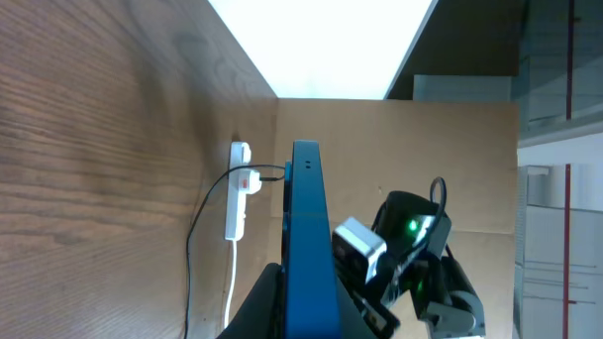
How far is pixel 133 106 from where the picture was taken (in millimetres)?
354

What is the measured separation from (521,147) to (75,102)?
2.702 metres

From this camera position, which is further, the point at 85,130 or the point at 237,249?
the point at 237,249

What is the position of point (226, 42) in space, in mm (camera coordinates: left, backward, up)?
(146, -621, 247)

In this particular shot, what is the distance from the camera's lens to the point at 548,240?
2710mm

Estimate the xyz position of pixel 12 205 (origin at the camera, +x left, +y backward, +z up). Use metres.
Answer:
(0.206, -0.228, -0.026)

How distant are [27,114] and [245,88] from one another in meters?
0.540

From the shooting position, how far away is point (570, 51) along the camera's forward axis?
8.557ft

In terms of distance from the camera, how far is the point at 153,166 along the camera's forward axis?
1.323 ft

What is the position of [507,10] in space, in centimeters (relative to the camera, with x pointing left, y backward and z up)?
(-64.0, -98.2, 49.4)

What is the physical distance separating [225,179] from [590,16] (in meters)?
3.413

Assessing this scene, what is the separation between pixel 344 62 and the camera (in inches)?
30.52

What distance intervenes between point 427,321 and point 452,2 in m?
1.013

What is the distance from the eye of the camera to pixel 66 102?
0.878ft

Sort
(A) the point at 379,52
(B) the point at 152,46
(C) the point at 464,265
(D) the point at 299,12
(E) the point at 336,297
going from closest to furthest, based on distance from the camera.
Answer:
(E) the point at 336,297 → (B) the point at 152,46 → (D) the point at 299,12 → (A) the point at 379,52 → (C) the point at 464,265

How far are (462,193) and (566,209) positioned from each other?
242.0 cm

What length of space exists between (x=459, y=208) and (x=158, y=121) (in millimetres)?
903

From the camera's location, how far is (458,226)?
986mm

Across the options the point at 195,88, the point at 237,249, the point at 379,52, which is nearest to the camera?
the point at 195,88

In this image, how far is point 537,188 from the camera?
2908mm

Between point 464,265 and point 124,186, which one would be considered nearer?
point 124,186

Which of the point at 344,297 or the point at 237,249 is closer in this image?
the point at 344,297

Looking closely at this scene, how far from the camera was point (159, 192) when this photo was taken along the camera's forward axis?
420mm
